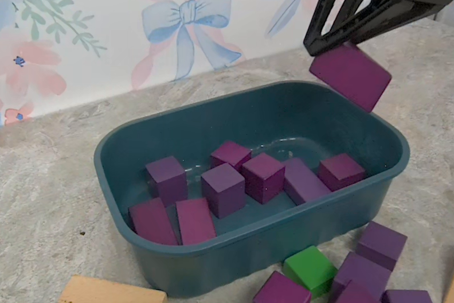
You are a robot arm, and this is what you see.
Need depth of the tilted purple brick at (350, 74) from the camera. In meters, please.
0.286 m.

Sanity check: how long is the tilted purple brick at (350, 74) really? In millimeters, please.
53 mm.

